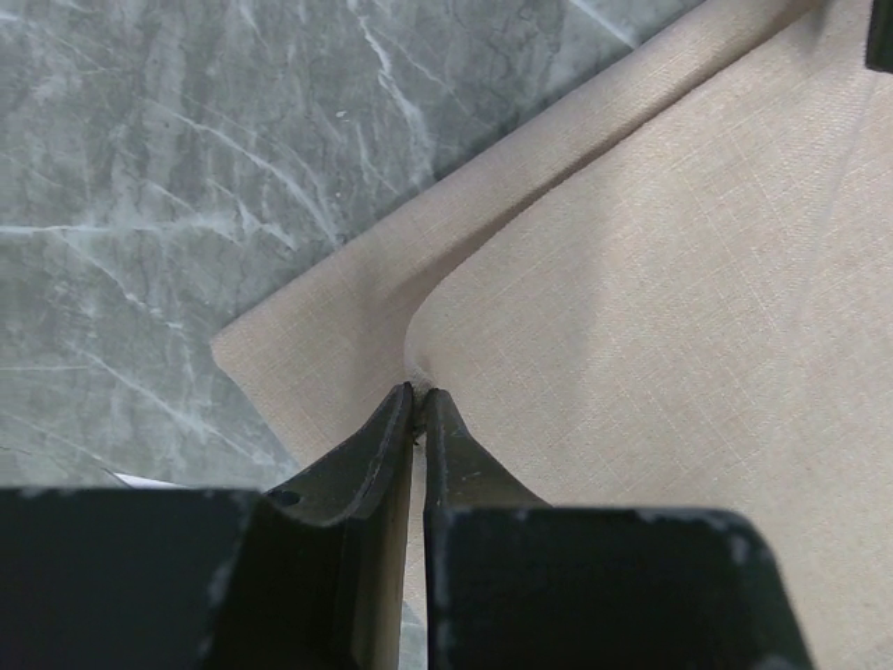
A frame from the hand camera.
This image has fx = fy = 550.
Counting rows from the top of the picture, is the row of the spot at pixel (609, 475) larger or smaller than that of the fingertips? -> Larger
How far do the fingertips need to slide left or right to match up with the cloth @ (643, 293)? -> 2.7 in right
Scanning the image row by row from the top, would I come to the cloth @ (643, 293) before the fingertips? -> Yes
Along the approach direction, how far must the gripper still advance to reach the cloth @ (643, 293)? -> Approximately 1.6 in
